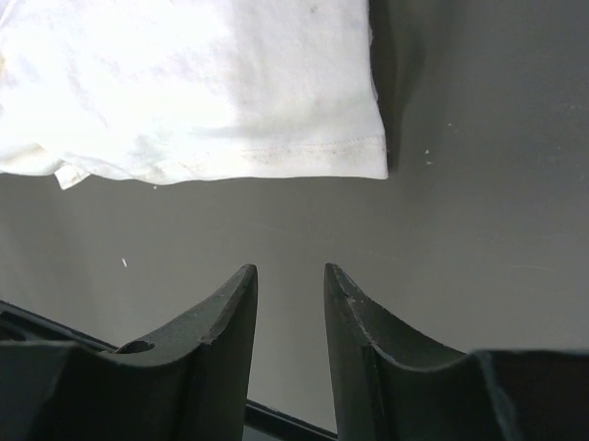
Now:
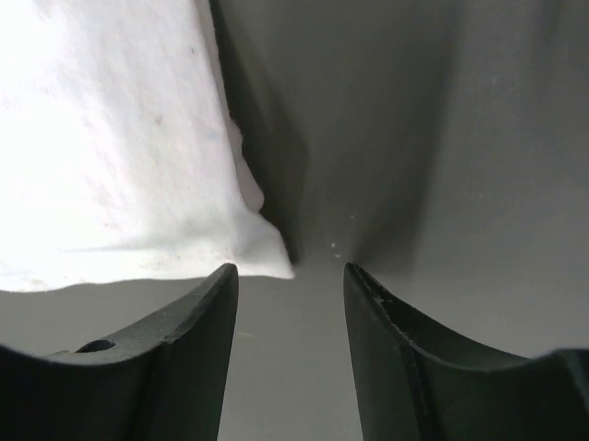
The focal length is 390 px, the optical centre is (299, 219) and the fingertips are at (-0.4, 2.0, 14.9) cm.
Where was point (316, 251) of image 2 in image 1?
[410, 156]
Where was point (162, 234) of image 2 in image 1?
[289, 114]
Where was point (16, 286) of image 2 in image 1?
[140, 172]
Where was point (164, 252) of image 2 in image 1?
[279, 143]
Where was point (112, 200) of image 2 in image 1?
[256, 81]
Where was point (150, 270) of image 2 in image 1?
[260, 163]
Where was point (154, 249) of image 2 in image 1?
[272, 138]
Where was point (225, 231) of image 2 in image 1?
[341, 121]
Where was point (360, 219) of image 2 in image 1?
[456, 127]
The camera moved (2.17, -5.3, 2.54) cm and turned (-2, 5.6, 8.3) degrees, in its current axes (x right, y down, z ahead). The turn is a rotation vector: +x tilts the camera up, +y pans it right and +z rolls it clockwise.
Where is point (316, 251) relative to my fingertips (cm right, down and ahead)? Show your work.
In image 1: (410, 156)
Lens distortion: small
With the camera's turn undone = (410, 156) rotated by (2, -5.6, -8.3) degrees = (360, 131)
Shift in y = 131 - 251 = -120 px
Pixels from centre = 131 - 219 = -88 px
Depth = (focal length * move down - pixels from centre * move ahead) / shift = (390 * (-5.3) - (-88) * 2.54) / (-120) = (-2067 - (-223.52)) / (-120) = -1843.48 / (-120) = 15.4 cm
Right of the camera = (x - centre x) * depth / focal length = (316 - 299) * 15.4 / 390 = 0.7 cm
Down from the camera = (y - centre y) * depth / focal length = (251 - 219) * 15.4 / 390 = 1.3 cm
From the fingertips = (right, down, depth) - fingertips = (0.7, 1.3, 15.4) - (-0.4, 2.0, 14.9) = (1.1, -0.7, 0.5) cm
Is that point where the fingertips would close? maybe
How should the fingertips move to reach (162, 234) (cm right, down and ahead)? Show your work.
In image 1: (289, 114)
Lens distortion: small
With the camera's turn undone = (289, 114) rotated by (2, -5.6, -8.3) degrees = (234, 104)
Shift in y = 104 - 234 = -130 px
Pixels from centre = 104 - 219 = -115 px
Depth = (focal length * move down - pixels from centre * move ahead) / shift = (390 * (-5.3) - (-115) * 2.54) / (-130) = (-2067 - (-292.1)) / (-130) = -1774.9 / (-130) = 13.7 cm
Right of the camera = (x - centre x) * depth / focal length = (162 - 299) * 13.7 / 390 = -4.8 cm
Down from the camera = (y - centre y) * depth / focal length = (234 - 219) * 13.7 / 390 = 0.5 cm
From the fingertips = (right, down, depth) - fingertips = (-4.8, 0.5, 13.7) - (-0.4, 2.0, 14.9) = (-4.4, -1.5, -1.2) cm
Is that point where the fingertips would close? no
